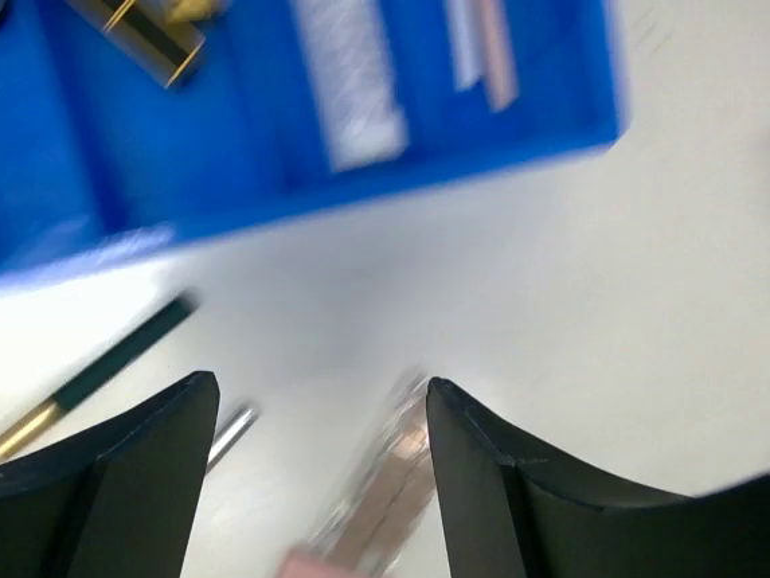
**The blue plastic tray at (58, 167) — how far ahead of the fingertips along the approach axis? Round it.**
15 cm

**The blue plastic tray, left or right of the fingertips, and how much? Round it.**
left 14 cm

